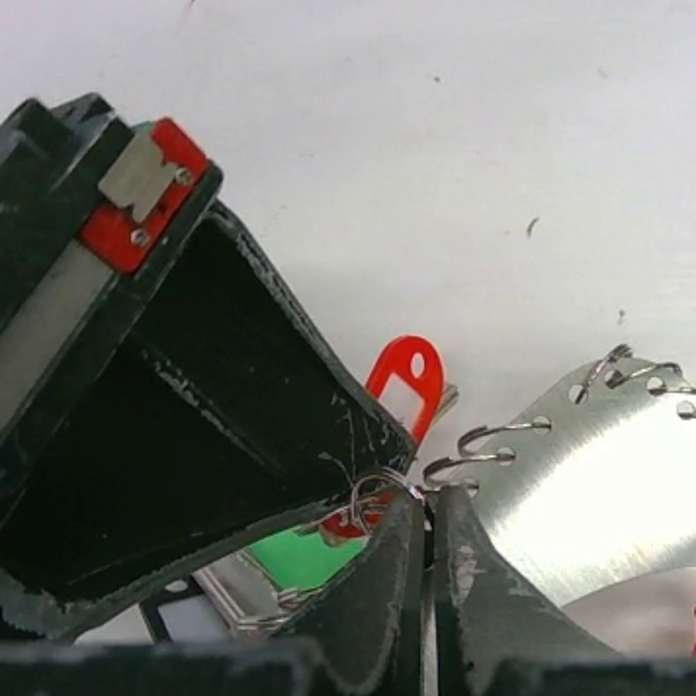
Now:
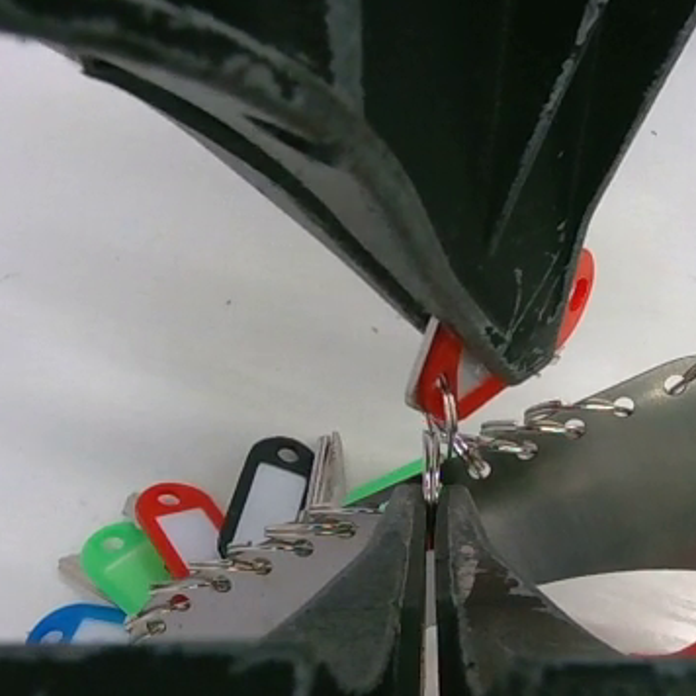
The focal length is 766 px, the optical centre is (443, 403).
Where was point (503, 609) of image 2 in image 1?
on the gripper
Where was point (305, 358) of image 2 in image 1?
hidden
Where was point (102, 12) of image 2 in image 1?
moved
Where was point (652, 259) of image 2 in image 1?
[454, 224]
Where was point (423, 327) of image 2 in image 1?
moved
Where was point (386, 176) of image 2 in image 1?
moved
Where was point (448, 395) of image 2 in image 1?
moved
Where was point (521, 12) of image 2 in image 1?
moved
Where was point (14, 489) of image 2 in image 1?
out of view
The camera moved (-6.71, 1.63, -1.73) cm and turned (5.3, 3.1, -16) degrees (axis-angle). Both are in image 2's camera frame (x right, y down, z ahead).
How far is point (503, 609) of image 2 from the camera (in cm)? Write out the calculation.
In image 1: it moves with the camera, so can't triangulate
Depth ≈ 8.6 cm
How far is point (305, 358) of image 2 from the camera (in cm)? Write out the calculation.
In image 1: hidden, so can't triangulate
Depth ≈ 24.2 cm
